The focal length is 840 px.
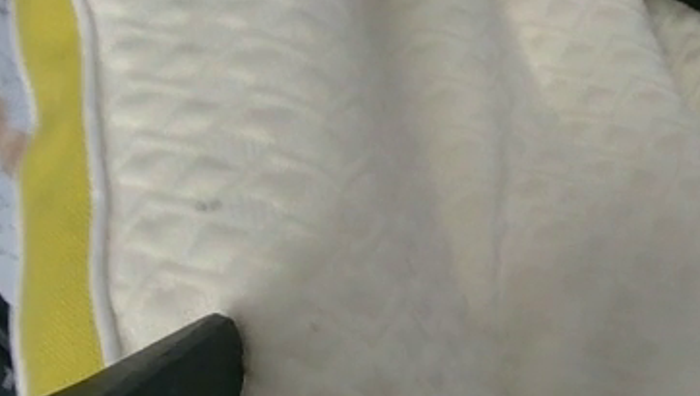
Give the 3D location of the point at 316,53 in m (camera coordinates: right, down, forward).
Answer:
(-0.006, -0.031, 0.182)

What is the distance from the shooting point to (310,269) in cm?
16.3

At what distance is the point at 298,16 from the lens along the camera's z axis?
0.184 m

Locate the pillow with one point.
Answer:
[468,255]

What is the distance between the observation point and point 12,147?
0.496 meters

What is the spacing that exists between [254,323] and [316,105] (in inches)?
1.87

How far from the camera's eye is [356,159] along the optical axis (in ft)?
0.582

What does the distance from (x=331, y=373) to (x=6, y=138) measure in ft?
1.285

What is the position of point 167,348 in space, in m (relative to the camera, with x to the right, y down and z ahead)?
(-0.026, 0.022, 0.126)

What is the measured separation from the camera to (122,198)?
16.5 centimetres

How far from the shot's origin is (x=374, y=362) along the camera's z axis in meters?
0.165

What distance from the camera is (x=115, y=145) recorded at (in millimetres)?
168

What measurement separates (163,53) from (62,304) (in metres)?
0.053

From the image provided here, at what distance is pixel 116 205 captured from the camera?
0.164m
